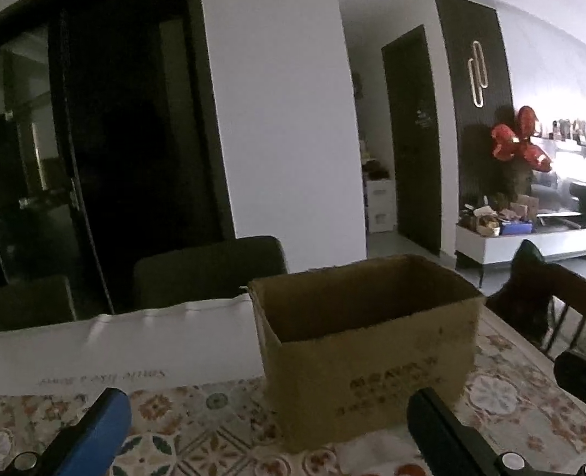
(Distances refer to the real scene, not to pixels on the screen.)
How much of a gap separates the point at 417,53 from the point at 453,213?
1.466m

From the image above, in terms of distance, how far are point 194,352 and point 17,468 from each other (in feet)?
1.649

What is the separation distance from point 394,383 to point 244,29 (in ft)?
4.699

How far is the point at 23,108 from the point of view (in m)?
1.221

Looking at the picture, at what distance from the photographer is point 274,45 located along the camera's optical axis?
4.187 ft

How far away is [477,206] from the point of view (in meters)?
2.378

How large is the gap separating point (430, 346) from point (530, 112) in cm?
288.9

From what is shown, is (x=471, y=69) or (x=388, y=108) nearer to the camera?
(x=471, y=69)

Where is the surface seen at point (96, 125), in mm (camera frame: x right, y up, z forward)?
(-919, 586, 1356)

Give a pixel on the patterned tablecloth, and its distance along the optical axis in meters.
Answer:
[219, 470], 0.287 meters

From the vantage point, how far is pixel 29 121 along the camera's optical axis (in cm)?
124.6

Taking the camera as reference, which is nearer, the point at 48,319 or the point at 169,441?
the point at 169,441

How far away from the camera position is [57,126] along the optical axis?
127.5cm

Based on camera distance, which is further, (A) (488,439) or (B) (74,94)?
(B) (74,94)

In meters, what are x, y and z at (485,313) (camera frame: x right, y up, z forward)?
(0.358, -0.124, 0.534)

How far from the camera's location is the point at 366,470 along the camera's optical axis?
27.4 centimetres

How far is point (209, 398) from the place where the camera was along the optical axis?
40.5 cm

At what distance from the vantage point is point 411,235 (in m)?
3.344
